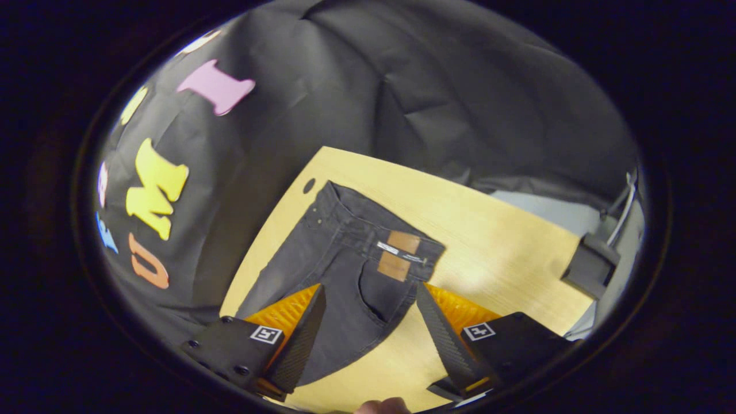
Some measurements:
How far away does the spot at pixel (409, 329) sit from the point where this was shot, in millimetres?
Around 212 millimetres.
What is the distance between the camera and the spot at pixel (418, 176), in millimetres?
Around 317 millimetres.
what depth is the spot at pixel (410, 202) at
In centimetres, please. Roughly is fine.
30 centimetres from the camera.
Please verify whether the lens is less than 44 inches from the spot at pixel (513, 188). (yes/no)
yes
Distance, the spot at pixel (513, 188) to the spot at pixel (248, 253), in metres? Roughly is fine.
Best guess: 1.28 metres.
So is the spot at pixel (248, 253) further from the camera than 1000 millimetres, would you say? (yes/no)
no
